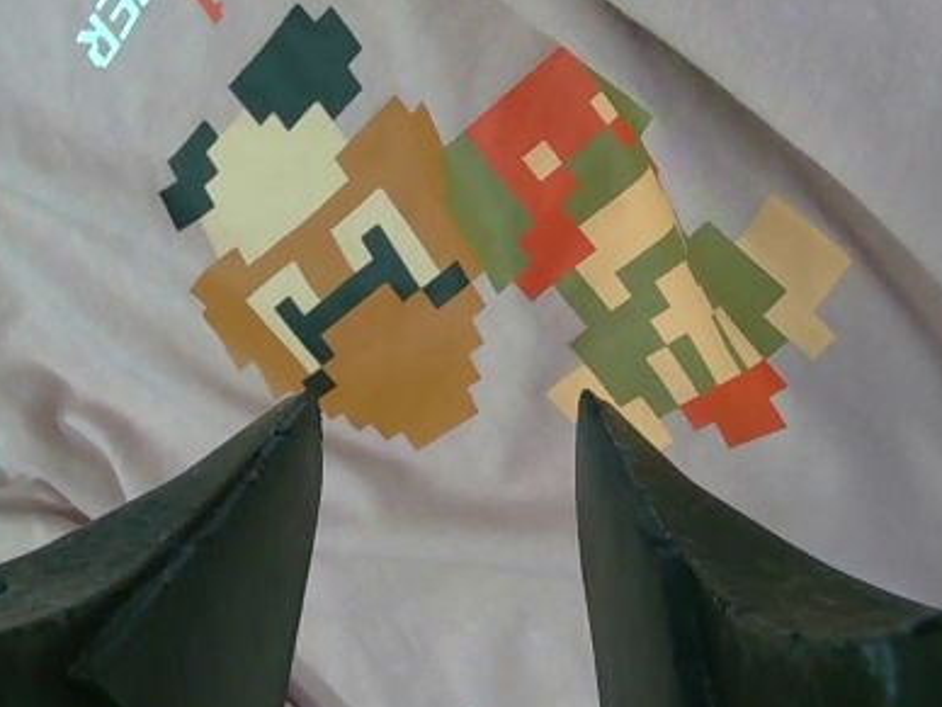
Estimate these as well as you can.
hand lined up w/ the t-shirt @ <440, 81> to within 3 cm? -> yep
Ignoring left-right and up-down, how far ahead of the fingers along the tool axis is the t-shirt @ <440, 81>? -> approx. 11.0 cm
